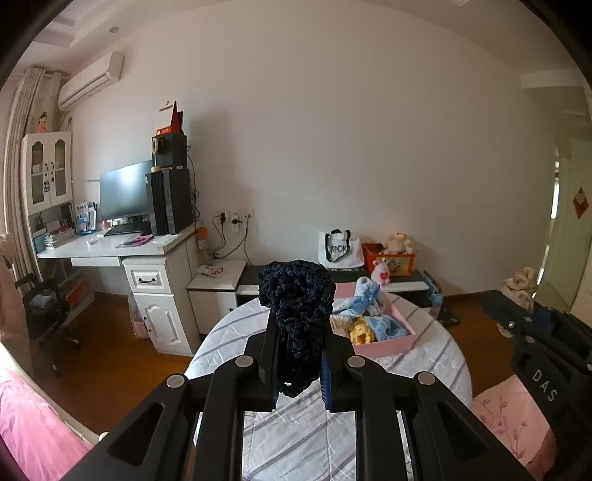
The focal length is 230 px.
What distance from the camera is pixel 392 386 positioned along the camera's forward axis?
0.067 metres

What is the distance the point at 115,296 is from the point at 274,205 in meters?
1.813

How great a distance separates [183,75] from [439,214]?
2.289m

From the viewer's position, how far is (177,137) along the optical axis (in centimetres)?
117.1

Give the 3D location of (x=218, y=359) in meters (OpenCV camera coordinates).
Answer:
(-0.159, 0.203, 0.421)

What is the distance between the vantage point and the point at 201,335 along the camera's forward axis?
1.460 meters

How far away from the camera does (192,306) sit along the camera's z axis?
1.377m

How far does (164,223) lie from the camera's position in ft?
4.066

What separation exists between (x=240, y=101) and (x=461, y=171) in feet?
5.932

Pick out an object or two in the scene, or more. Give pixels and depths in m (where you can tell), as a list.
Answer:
- white desk [121, 251]: 1.055 m
- round table [237, 332]
- pink tray [385, 345]: 0.425 m

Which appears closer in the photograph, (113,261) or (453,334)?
(113,261)

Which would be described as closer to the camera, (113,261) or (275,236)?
(113,261)

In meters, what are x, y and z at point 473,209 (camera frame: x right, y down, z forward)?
(1.579, -0.442, 1.623)

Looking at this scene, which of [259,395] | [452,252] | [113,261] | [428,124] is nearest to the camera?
[259,395]

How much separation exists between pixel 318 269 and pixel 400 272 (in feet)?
5.237

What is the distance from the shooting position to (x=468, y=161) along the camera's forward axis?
1.463 meters

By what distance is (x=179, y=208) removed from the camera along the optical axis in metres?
1.286

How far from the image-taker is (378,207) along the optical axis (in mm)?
1600
